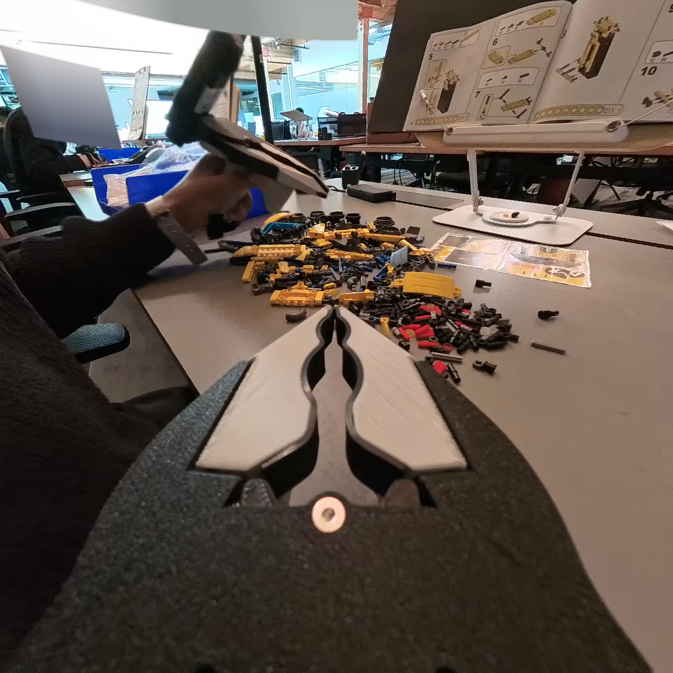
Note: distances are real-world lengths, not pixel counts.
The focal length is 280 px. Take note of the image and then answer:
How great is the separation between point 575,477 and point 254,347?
23.2 cm

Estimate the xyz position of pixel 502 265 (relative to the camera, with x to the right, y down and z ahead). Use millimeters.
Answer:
(216, -93, 368)

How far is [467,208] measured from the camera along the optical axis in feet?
1.946

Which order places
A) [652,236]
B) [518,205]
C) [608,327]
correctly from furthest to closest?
[518,205] > [652,236] > [608,327]

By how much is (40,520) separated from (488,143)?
577 mm

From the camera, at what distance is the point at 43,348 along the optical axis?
204 millimetres

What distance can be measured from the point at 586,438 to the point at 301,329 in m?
0.182

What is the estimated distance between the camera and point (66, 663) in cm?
3.7

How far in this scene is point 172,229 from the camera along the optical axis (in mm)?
346

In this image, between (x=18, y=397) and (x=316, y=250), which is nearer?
(x=18, y=397)

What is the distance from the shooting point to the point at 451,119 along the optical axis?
42.5cm

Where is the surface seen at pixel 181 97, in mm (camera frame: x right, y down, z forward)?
(-165, -254, 301)

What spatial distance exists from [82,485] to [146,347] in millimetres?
1085

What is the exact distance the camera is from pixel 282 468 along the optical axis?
6.6 centimetres

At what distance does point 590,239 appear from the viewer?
0.428 meters

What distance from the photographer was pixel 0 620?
0.112 meters

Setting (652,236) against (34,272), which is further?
(652,236)

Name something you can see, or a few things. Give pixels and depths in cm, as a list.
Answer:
- open booklet (546,62): 35.0 cm
- dark sleeve (73,255): 31.0 cm
